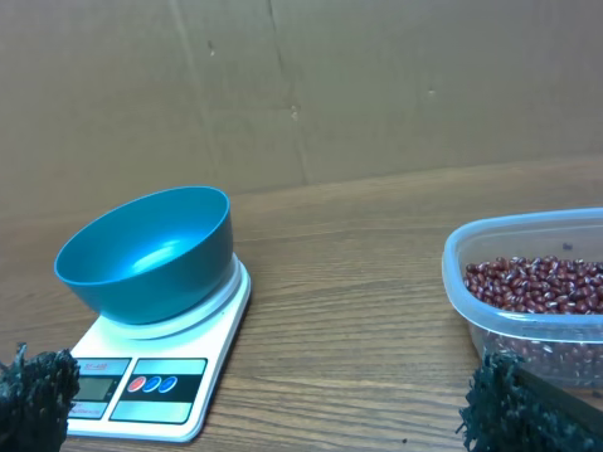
[request] the blue bowl seen at column 145, row 237 how wide
[reply] 0.141 metres
[request] How far back from the lens is the blue bowl seen at column 145, row 237?
[reply] 0.462 metres
[request] Tell me the distance from the viewpoint to the scale seen at column 150, row 364.
[reply] 0.343 metres
[request] The blue bowl seen at column 145, row 237 and the scale seen at column 150, row 364: distance?
[reply] 0.163 metres
